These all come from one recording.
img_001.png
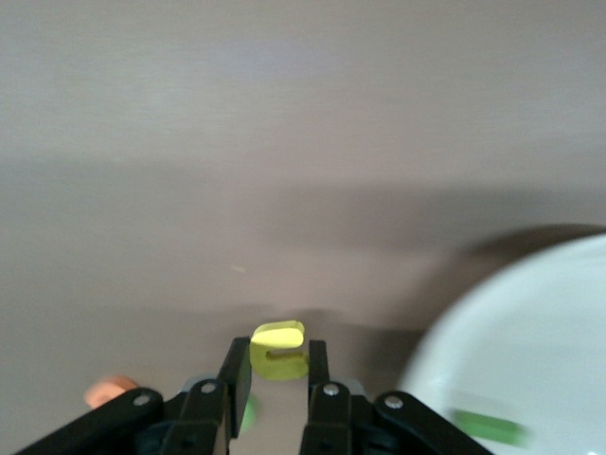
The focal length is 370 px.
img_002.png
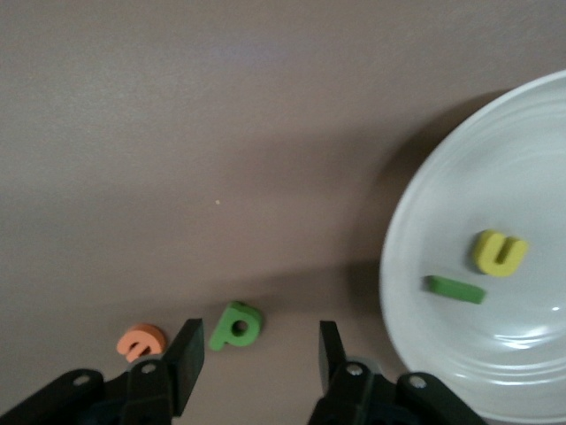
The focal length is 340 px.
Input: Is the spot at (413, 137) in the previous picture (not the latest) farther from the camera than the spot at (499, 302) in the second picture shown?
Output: nope
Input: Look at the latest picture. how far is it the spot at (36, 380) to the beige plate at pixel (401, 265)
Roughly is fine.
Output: about 10 inches
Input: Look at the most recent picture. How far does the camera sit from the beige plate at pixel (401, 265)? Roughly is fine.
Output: about 7 inches
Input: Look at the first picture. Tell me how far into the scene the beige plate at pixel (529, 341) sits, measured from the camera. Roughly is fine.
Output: about 7 inches
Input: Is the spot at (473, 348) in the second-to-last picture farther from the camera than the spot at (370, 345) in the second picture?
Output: nope
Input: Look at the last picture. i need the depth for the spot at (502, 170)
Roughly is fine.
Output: about 7 inches
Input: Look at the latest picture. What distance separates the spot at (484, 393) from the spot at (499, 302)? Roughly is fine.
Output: about 2 inches
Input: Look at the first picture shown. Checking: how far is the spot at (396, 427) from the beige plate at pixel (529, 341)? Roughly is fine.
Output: about 4 inches
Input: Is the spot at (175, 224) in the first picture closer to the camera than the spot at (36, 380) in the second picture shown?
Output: yep
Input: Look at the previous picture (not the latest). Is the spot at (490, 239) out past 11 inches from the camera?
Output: nope
